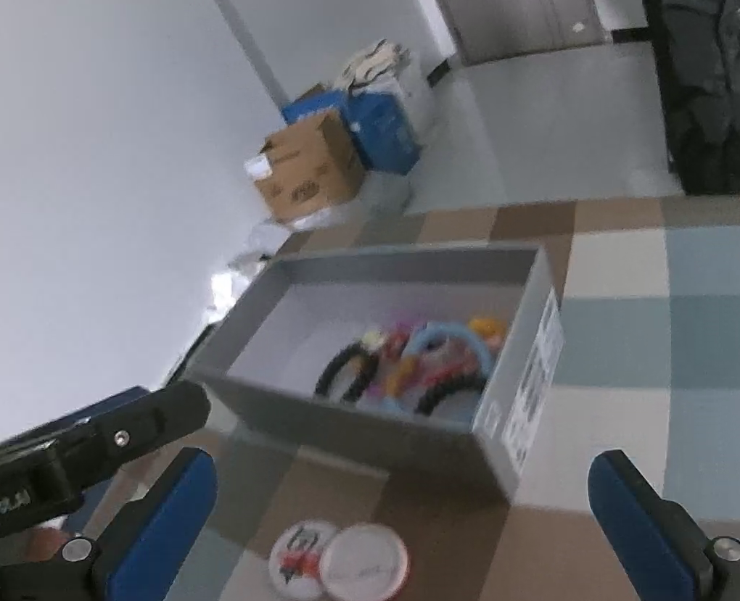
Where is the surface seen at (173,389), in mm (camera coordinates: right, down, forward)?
(-70, 31, 146)

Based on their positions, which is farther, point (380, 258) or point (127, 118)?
point (127, 118)

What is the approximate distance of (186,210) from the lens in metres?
1.124

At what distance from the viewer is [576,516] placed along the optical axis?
150mm

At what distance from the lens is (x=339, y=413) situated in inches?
6.85

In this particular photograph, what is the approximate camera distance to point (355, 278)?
26.9 cm

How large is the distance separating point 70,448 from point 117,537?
5.4cm

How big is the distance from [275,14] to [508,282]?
5.129ft

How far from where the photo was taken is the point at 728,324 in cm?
17.2

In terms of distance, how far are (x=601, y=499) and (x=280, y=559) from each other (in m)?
0.161

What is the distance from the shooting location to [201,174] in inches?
45.34

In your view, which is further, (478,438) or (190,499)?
(478,438)

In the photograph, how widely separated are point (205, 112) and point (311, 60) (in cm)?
55.9

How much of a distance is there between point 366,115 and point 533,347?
4.170 ft

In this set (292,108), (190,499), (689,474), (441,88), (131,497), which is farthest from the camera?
(441,88)

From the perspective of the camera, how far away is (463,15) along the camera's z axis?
6.902 feet

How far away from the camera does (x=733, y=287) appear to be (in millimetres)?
184

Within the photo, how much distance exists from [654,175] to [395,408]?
1078 millimetres

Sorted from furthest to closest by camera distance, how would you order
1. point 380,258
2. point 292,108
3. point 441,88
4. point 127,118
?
point 441,88, point 292,108, point 127,118, point 380,258

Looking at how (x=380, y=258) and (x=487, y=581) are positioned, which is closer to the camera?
(x=487, y=581)

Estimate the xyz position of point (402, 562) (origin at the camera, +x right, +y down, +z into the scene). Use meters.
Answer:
(0.012, 0.111, 0.166)

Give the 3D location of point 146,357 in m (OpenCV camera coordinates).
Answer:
(-0.575, 0.137, 1.040)

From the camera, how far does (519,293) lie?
0.692 feet
